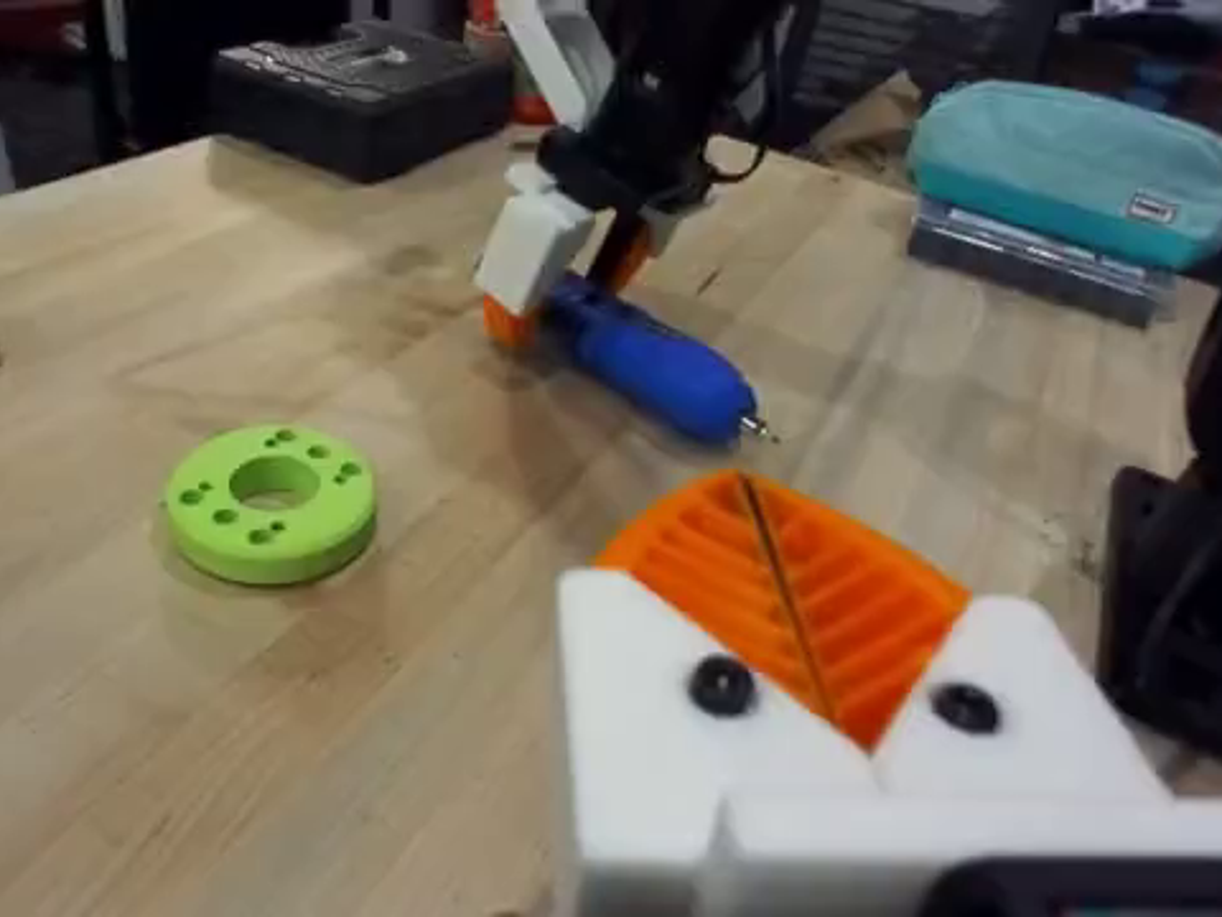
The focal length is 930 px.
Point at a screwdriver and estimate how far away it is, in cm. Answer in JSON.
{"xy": [635, 352], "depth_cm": 50.4}
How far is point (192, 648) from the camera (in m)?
0.350
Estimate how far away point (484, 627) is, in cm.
37.9
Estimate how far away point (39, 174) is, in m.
2.626
